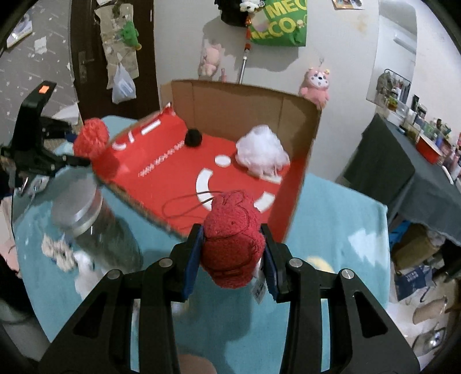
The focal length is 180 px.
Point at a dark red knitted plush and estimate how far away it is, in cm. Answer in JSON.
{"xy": [232, 249], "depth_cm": 9.1}
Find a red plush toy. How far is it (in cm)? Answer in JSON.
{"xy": [90, 143], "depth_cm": 19.3}
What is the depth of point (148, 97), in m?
1.428
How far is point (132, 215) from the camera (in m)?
0.249
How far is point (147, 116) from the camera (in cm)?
36.4
